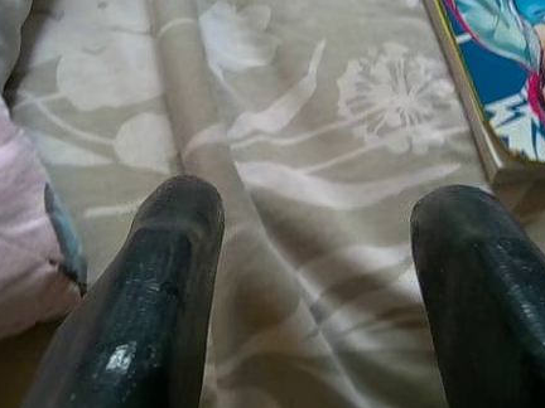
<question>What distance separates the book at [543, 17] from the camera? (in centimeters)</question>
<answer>24.4cm</answer>
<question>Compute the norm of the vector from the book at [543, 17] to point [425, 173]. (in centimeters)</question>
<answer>10.7cm</answer>
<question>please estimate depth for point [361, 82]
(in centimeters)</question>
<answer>23.5cm</answer>
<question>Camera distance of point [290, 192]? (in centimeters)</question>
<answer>21.0cm</answer>
